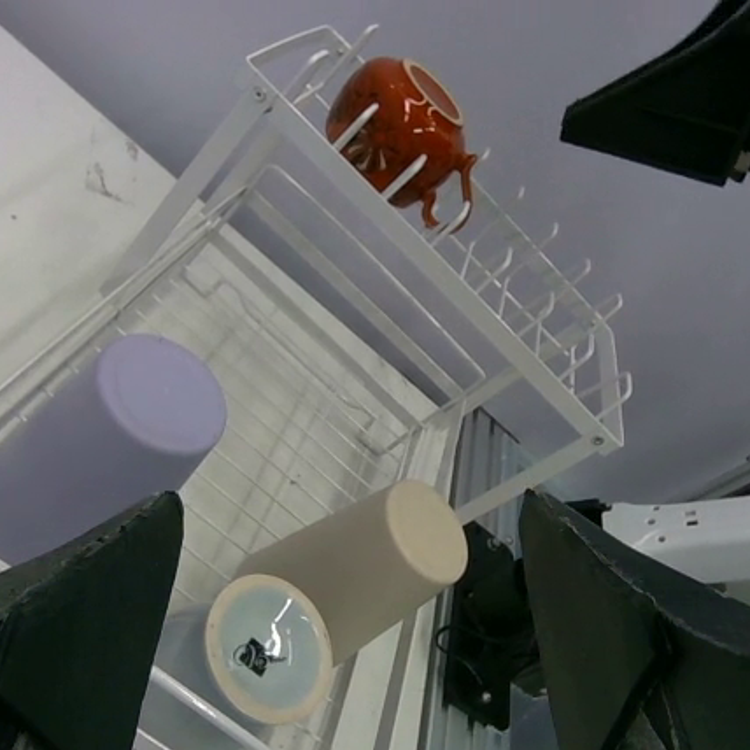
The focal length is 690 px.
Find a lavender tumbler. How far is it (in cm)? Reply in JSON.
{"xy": [135, 421], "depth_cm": 27.0}
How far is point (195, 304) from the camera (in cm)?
60.2
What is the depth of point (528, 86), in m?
0.627
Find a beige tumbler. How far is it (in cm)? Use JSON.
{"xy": [381, 556], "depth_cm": 34.5}
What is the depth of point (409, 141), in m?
0.413
